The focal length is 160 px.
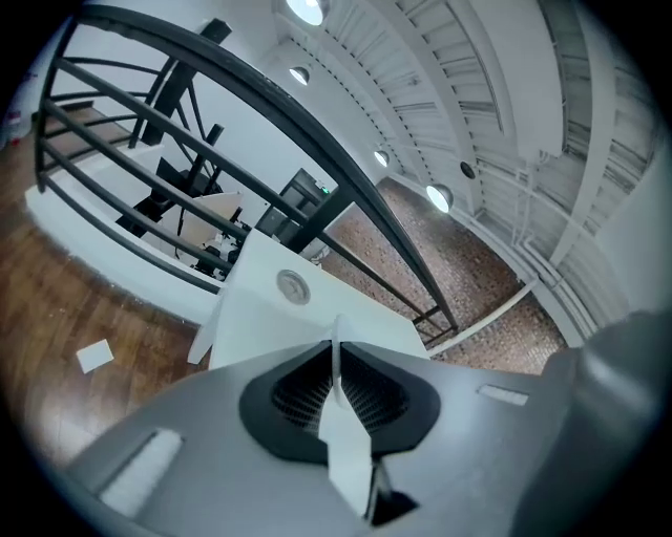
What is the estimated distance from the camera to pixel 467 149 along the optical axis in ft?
5.805

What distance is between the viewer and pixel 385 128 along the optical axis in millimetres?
3687

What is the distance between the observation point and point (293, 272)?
0.921 ft

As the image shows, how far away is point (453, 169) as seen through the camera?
105.88 inches

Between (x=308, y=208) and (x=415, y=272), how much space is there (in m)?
5.403

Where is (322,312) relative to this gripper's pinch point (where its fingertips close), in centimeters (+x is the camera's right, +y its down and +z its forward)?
(-3.1, 3.0, 16.3)

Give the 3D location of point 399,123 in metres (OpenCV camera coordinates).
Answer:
(1.518, -3.403, 2.927)

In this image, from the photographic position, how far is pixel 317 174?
4.802 meters

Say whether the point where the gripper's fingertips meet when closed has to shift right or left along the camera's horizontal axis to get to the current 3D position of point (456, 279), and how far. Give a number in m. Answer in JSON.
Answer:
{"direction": "right", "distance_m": 2.311}

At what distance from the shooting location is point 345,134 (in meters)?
3.940

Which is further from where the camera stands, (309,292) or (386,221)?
(386,221)

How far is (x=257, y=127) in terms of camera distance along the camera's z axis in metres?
3.057

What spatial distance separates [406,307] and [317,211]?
3194 mm

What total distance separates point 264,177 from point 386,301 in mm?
4719

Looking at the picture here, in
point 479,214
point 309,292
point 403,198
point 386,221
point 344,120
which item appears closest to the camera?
point 309,292

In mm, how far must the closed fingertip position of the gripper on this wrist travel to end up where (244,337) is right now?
114

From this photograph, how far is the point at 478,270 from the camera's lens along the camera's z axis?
2.421 m

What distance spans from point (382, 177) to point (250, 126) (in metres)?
4.526

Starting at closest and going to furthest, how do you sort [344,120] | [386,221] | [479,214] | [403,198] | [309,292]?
1. [309,292]
2. [386,221]
3. [479,214]
4. [344,120]
5. [403,198]

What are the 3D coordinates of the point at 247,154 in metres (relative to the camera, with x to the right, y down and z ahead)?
(-2.375, -2.944, 3.437)

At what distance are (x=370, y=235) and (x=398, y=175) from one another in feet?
8.392

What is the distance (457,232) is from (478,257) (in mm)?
781

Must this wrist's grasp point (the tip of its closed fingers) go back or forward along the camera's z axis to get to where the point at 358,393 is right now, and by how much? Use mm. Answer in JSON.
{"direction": "back", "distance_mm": 27}

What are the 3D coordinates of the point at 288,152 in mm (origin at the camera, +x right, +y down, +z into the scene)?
(-1362, -3188, 3885)

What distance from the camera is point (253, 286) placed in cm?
19.7

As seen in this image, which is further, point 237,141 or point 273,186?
point 273,186

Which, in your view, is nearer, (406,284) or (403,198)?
(406,284)
